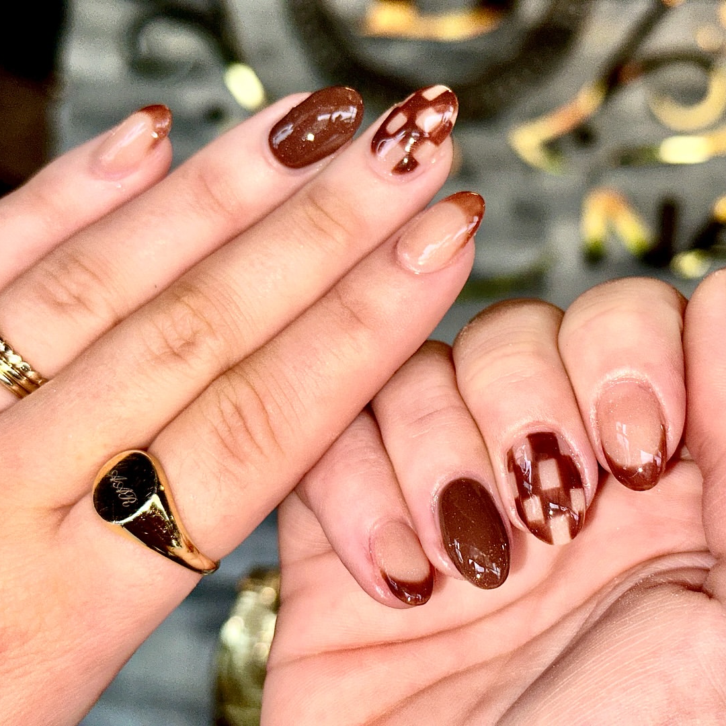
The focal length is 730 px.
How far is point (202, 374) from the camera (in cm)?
10.8
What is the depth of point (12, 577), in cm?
9.9
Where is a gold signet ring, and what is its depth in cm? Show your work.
Pixel: (145, 507)
Edges: (106, 462), (202, 574)
Apparent size = √((202 − 106)² + (574 − 462)²) = 148 px
Physical size ≈ 2.0 cm
Distance = focal length × physical size ÷ apparent size = 730 × 2.0 ÷ 148 = 9.9 cm
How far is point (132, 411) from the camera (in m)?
0.103
